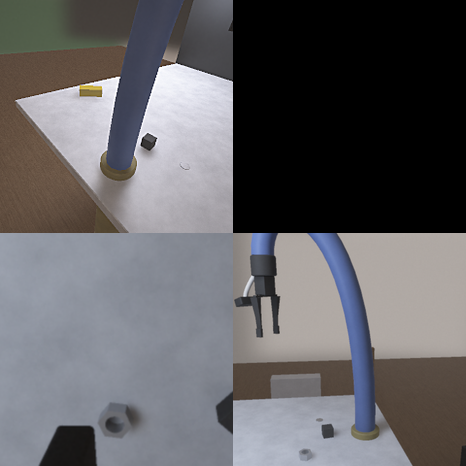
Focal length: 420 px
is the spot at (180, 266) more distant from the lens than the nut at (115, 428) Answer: nope
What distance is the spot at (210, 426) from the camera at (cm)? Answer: 46.4 centimetres
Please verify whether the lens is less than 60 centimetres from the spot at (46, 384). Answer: yep
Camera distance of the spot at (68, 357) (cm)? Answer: 45.1 centimetres
